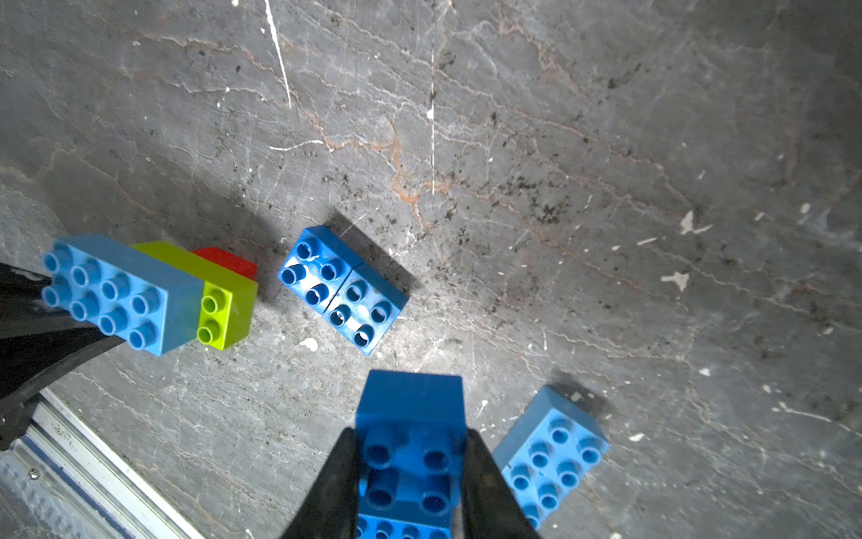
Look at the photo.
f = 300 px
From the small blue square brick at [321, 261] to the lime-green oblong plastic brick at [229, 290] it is 5 cm.
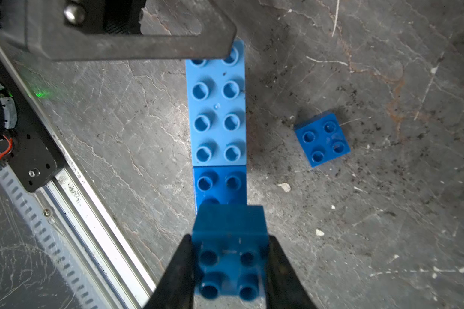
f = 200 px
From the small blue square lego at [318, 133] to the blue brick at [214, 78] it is 10 cm.
